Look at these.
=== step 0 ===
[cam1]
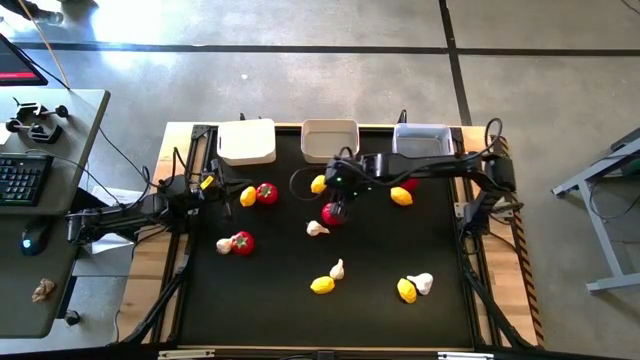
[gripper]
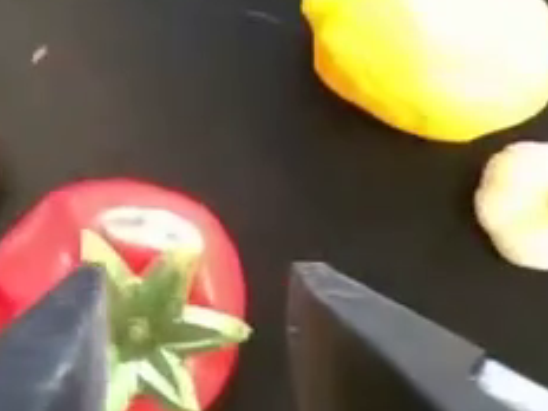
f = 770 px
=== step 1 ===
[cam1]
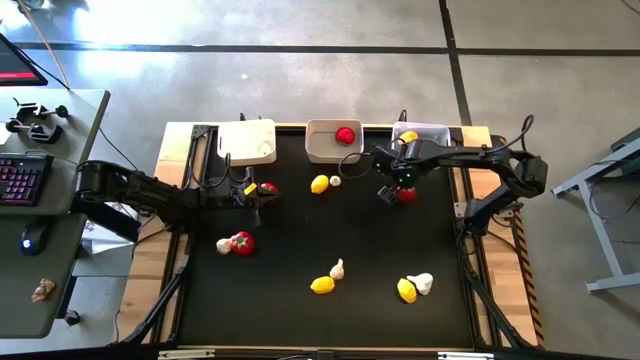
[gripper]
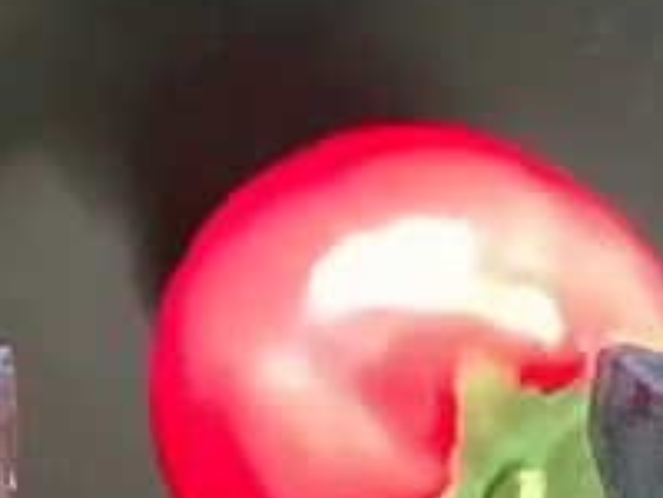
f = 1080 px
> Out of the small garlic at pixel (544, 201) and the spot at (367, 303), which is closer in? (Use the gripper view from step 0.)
the spot at (367, 303)
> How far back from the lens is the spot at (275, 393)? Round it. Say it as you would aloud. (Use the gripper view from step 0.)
twenty-three centimetres
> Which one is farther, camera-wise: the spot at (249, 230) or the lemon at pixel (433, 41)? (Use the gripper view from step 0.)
the spot at (249, 230)
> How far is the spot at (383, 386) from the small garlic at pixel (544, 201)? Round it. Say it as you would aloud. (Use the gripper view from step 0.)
sixteen centimetres
